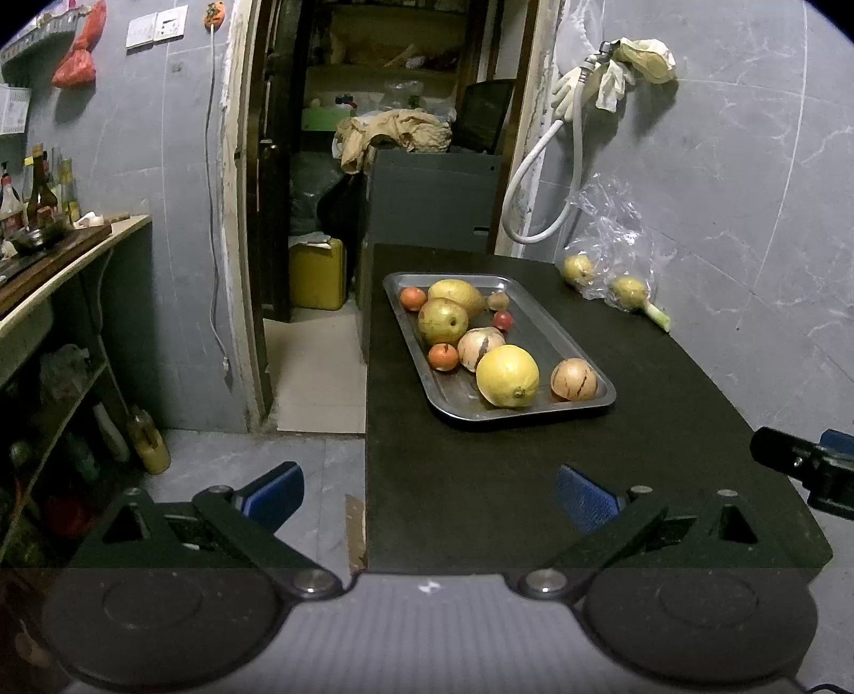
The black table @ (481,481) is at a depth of 288 millimeters.
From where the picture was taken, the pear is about 389 millimeters away.
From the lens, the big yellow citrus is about 332 millimeters away.
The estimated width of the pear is 52 millimeters.
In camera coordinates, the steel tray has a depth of 478 millimeters.
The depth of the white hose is 702 millimeters.
